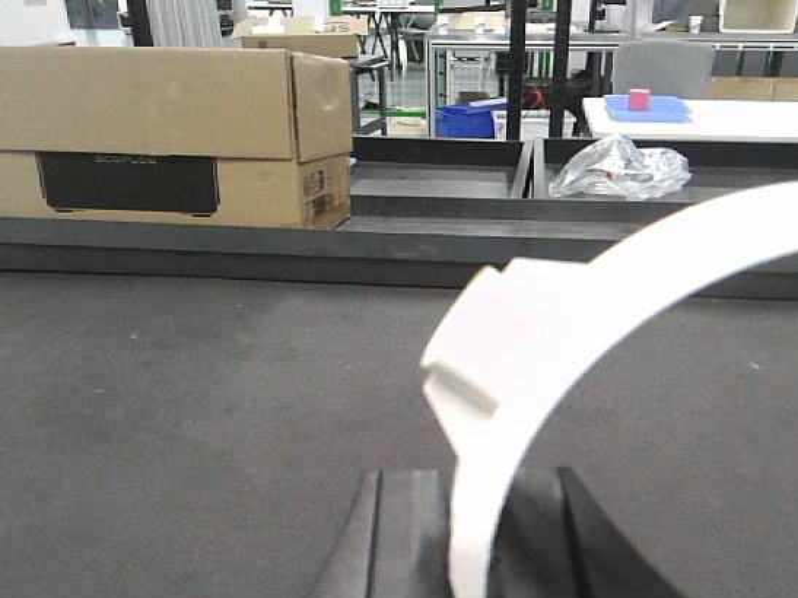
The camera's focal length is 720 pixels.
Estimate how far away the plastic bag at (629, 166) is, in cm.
151.6
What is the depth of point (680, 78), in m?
2.85
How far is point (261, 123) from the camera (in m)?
0.89
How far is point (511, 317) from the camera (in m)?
0.10
